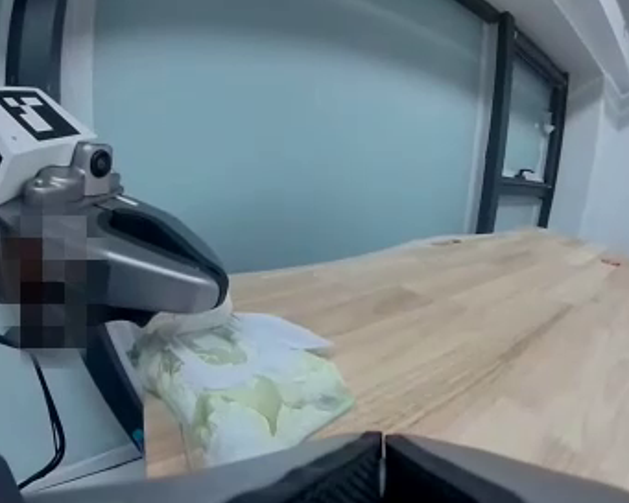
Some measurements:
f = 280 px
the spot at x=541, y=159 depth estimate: 162 cm
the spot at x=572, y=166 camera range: 147 cm
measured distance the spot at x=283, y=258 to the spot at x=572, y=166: 208 cm
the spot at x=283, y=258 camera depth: 98 cm
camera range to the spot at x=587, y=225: 173 cm
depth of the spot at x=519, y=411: 17 cm
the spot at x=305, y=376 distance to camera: 18 cm
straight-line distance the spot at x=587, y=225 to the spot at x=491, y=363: 263 cm
